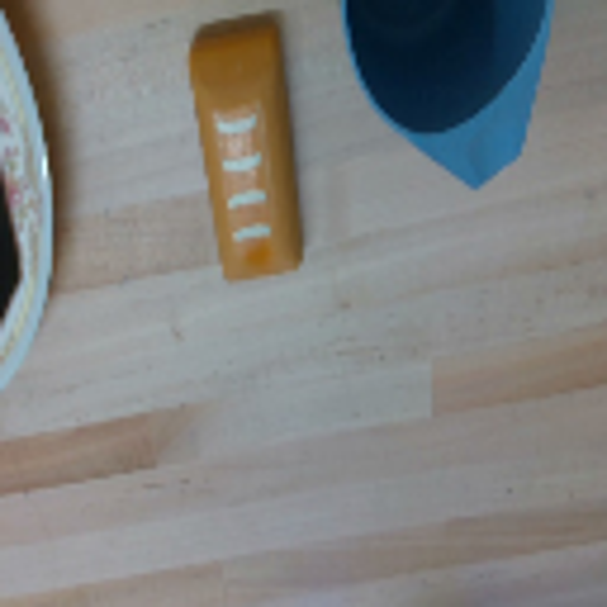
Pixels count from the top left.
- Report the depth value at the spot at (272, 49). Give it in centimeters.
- 30.5 cm
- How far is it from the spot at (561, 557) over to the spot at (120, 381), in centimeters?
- 34.3 cm
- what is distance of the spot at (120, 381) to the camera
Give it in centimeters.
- 39.6 cm
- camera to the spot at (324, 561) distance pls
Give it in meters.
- 0.457 m
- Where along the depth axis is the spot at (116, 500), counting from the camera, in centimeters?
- 43.5 cm
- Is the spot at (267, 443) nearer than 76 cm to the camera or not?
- yep
